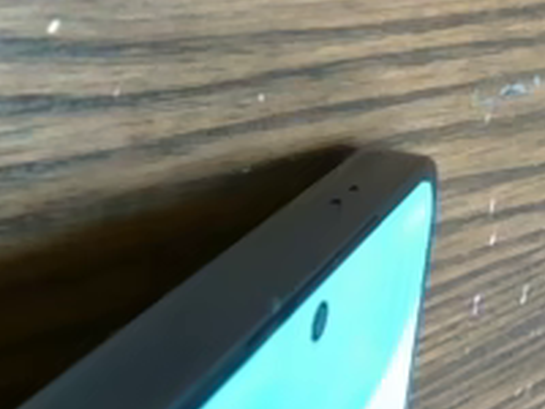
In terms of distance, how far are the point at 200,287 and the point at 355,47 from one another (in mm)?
37

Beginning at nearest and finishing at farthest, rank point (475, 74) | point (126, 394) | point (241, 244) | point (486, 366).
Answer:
1. point (126, 394)
2. point (241, 244)
3. point (475, 74)
4. point (486, 366)

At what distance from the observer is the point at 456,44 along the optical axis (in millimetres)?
107

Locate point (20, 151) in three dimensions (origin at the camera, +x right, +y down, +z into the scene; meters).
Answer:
(-0.021, -0.004, 0.074)

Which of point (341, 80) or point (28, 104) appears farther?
point (341, 80)

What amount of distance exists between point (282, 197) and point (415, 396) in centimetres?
4.6

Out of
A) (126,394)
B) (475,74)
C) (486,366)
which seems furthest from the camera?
(486,366)

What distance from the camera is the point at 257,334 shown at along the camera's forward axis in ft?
0.215

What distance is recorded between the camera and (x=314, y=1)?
0.091 m

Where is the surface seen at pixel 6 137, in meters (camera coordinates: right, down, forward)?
(-0.021, -0.005, 0.073)

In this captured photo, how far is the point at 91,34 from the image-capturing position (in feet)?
0.247

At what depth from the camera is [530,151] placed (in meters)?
0.125

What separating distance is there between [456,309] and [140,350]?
72mm

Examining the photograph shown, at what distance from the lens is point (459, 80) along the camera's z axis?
0.110m

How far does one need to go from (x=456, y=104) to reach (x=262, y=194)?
0.103 ft

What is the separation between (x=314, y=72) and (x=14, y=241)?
0.117 ft

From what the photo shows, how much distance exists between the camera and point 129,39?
78 mm

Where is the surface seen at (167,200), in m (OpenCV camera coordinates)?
(-0.010, 0.000, 0.085)

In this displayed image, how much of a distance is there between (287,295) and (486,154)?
5.6 centimetres

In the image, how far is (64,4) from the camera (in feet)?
0.240

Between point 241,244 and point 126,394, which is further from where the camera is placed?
point 241,244

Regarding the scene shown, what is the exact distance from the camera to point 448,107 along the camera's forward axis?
0.110m

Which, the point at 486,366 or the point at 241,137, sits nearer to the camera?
the point at 241,137
